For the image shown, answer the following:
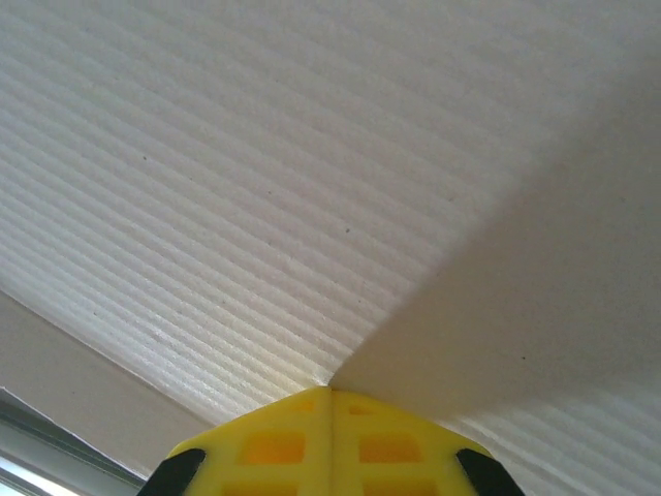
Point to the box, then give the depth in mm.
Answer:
[258,176], 78 mm

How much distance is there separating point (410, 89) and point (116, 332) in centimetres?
9.4

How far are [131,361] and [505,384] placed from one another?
0.09 meters

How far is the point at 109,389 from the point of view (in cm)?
11.7

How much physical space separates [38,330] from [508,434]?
0.417ft

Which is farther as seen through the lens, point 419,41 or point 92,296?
point 92,296

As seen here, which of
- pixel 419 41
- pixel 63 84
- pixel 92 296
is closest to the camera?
pixel 419 41

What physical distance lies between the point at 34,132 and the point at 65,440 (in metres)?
0.10

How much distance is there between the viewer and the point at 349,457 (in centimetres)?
6.2

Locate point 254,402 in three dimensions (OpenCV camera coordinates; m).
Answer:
(-0.019, 0.038, 0.101)

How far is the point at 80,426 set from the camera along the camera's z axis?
0.13m

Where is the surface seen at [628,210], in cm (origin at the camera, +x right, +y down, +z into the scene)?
(4.5, -0.6, 6.1)

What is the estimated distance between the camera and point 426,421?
7.3 cm

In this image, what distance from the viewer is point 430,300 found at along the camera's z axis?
76mm

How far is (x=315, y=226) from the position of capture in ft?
0.26

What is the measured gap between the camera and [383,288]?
7.9 cm

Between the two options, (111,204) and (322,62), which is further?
(111,204)

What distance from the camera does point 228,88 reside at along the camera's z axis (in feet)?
0.24
